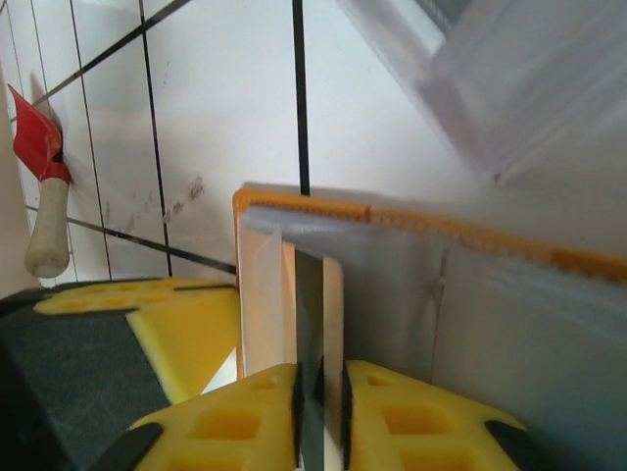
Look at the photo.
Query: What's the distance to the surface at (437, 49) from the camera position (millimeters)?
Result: 77 mm
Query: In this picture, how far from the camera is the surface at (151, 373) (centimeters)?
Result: 11.2 cm
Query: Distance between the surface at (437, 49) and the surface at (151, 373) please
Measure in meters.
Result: 0.111 m
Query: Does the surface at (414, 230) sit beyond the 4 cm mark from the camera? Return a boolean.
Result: True
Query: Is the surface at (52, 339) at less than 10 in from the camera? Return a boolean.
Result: True
